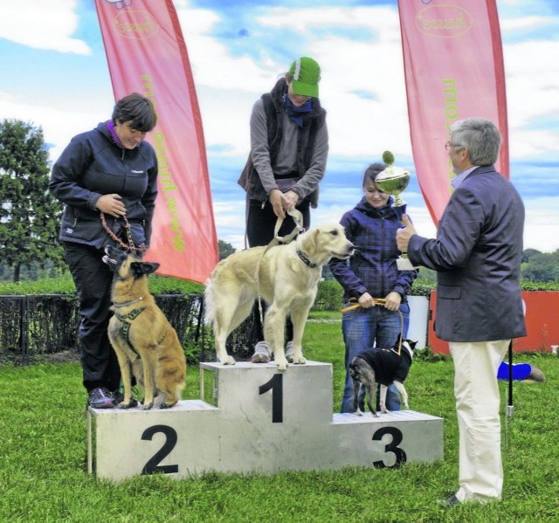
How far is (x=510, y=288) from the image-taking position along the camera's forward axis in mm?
3668

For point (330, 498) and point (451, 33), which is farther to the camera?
point (451, 33)

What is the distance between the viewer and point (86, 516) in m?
3.61

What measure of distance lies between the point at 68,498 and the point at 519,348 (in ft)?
31.4

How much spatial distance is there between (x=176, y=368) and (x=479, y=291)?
1948 mm

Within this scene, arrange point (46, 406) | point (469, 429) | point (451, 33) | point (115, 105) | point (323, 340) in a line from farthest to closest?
point (323, 340) > point (451, 33) > point (46, 406) > point (115, 105) > point (469, 429)

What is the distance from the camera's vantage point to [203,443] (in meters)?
4.51

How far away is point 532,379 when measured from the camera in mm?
8664

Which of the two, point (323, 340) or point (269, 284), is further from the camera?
point (323, 340)

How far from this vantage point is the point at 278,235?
5.12 meters

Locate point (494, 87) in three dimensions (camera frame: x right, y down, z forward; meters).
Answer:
(3.01, -2.43, 9.95)

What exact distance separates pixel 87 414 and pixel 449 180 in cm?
675

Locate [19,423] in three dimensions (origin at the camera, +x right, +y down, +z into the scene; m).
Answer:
(-2.28, 1.42, 6.24)

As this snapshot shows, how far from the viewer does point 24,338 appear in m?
9.58

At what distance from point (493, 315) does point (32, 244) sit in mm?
43742

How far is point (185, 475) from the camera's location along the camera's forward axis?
4.45m

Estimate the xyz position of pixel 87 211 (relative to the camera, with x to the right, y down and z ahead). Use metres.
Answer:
(-1.22, -0.32, 4.53)

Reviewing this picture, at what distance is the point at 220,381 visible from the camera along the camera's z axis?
4.54 metres

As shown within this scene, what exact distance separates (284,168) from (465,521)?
2.71 meters

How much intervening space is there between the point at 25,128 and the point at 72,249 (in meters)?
45.0

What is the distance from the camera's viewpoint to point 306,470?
4.68 metres

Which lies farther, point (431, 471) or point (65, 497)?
point (431, 471)

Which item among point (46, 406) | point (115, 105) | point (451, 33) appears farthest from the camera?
point (451, 33)
